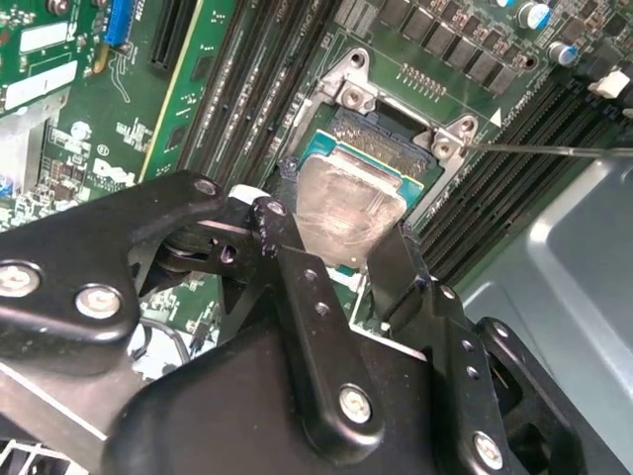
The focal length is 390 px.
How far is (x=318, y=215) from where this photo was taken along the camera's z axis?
146mm

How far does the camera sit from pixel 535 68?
0.512 feet

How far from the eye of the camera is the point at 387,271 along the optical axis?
13.9 cm

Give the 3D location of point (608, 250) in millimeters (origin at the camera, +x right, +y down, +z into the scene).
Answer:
(123, 6, 162)

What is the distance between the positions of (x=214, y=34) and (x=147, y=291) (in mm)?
95

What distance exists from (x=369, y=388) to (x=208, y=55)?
0.13 m

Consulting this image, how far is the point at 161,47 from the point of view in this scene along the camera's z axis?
0.14m

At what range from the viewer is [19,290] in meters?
0.06

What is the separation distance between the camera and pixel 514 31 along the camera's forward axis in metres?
0.15

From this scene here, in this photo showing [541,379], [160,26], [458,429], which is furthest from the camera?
[160,26]

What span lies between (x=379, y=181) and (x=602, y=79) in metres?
0.09

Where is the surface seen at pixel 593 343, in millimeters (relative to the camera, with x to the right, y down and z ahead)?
(108, 42, 150)

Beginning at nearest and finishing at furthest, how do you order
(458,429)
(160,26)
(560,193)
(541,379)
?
(458,429)
(541,379)
(160,26)
(560,193)

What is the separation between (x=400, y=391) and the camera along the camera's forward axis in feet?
0.26

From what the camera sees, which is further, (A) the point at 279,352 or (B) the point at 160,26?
(B) the point at 160,26

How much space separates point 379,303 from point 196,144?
10.5 cm

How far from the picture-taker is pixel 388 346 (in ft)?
0.29

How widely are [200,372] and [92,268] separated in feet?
0.08

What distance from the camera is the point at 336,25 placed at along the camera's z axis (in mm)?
148

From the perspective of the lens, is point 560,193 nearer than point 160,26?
No

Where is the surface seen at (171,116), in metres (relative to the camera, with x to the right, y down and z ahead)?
(-0.052, -0.043, 0.141)

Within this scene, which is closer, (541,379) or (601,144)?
(541,379)

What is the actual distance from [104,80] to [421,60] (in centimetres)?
13.0
